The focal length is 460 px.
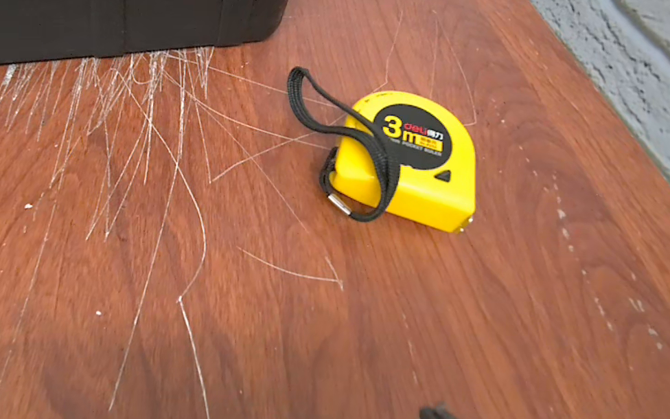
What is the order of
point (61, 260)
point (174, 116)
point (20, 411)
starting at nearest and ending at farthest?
point (20, 411) < point (61, 260) < point (174, 116)

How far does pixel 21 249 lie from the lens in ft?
0.509

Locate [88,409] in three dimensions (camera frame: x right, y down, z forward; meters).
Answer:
(-0.078, 0.061, 0.137)

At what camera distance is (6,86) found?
0.193 m

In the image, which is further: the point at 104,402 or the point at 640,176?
the point at 640,176

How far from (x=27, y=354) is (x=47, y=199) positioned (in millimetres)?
62

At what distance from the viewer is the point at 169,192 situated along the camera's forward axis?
0.629 feet

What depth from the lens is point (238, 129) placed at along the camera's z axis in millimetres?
226

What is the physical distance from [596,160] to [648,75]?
0.528 ft

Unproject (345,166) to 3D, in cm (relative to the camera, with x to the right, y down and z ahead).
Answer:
(0.3, -1.8, 21.8)

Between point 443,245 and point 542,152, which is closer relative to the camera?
point 443,245

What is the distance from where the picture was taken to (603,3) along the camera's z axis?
17.90 inches

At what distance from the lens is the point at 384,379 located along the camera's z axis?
18.1cm

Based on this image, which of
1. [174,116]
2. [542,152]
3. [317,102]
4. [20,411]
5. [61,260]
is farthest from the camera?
[542,152]

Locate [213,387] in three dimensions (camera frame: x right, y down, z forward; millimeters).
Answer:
(-41, 56, 156)

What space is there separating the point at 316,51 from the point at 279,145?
8.3 cm

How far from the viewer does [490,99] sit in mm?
311

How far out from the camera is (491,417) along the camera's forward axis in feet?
0.633

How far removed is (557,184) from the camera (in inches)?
11.24

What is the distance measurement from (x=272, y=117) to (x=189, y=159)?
5.2 cm

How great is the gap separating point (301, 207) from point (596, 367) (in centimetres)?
12.8

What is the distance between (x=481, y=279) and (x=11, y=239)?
19.8 centimetres

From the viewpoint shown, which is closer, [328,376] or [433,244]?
[328,376]
